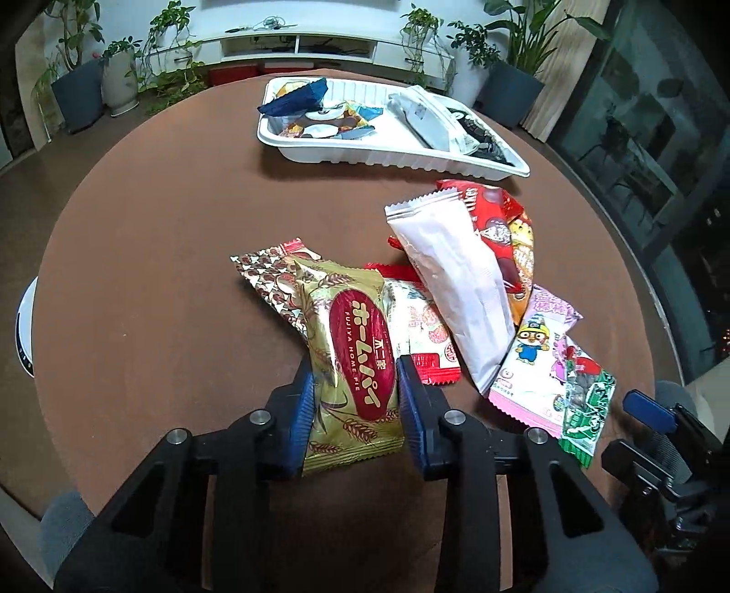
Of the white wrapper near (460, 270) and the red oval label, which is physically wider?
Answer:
white wrapper
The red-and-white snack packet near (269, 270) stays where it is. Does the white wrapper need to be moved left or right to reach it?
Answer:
left
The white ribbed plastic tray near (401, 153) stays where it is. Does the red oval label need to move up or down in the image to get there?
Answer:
up
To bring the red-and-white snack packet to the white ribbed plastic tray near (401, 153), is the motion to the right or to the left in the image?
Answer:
right
